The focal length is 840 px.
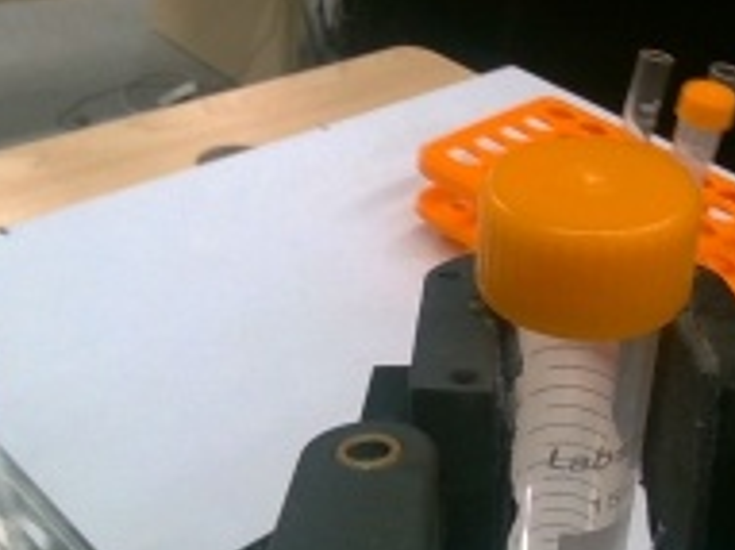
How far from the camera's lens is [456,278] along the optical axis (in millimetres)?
106

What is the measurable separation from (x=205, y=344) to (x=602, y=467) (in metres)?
0.287

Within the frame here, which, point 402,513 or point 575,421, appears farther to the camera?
point 575,421

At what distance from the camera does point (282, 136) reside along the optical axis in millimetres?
558

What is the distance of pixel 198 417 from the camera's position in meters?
0.328

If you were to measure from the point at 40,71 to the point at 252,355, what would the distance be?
1882 mm

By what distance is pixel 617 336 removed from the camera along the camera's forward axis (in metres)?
0.086

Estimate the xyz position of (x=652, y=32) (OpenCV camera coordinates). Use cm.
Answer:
(41.7, -35.4, 119.0)

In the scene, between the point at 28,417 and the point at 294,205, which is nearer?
the point at 28,417

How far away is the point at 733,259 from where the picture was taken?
0.364 metres

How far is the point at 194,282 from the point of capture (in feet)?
1.303

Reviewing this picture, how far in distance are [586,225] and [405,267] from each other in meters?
0.339

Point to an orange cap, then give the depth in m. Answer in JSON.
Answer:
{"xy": [586, 263], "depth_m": 0.083}

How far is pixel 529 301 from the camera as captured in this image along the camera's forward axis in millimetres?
87

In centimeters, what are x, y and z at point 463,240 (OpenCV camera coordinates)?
(4.9, -1.7, 41.9)

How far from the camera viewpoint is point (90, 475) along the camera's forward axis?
0.303m

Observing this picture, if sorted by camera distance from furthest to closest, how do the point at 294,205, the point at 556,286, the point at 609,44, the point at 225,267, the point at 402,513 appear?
the point at 609,44 → the point at 294,205 → the point at 225,267 → the point at 556,286 → the point at 402,513

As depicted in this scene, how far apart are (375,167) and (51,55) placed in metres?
1.841
